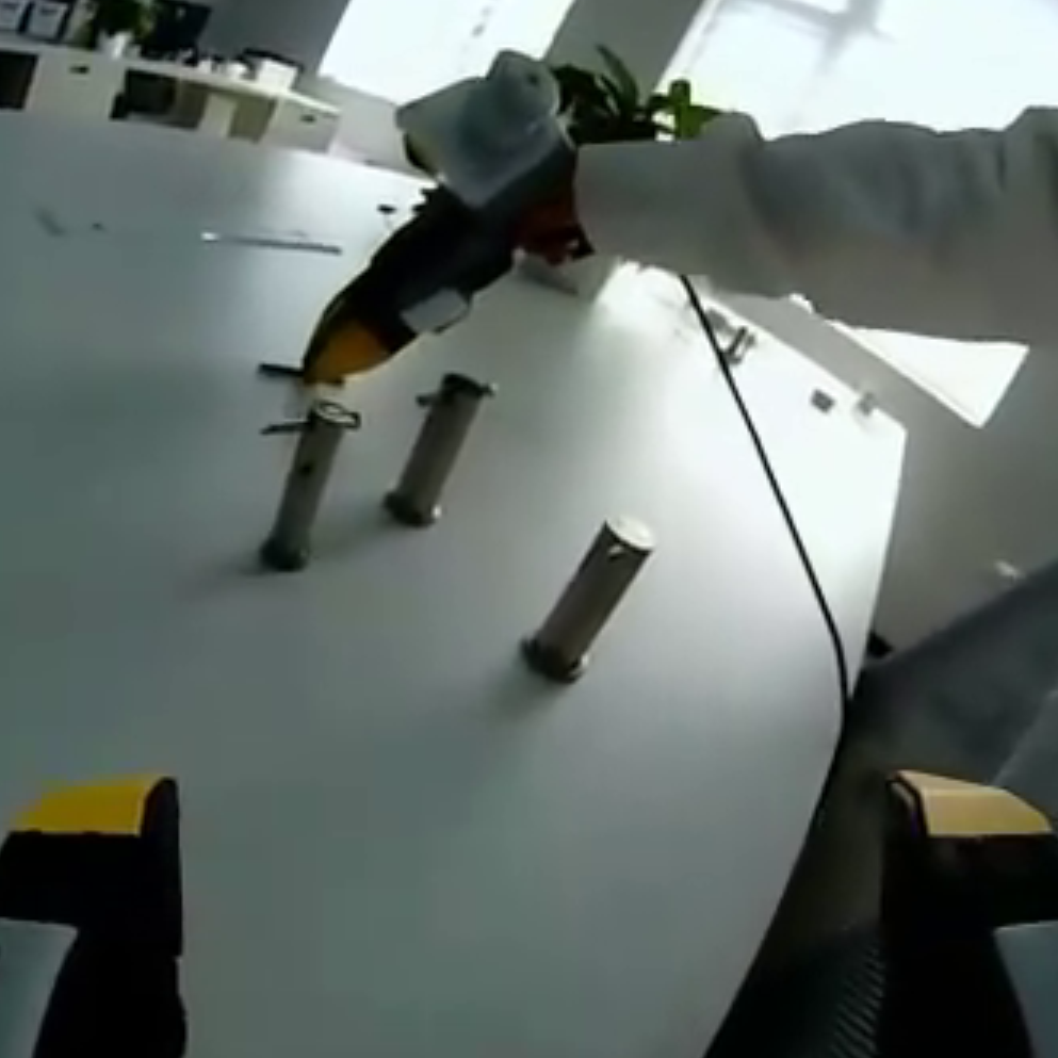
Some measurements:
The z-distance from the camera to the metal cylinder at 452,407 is 0.271 m.
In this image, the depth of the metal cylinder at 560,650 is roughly 0.250 m.
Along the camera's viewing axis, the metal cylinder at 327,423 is 0.210 m out.
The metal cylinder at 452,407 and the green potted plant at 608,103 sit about 0.778 m from each other.
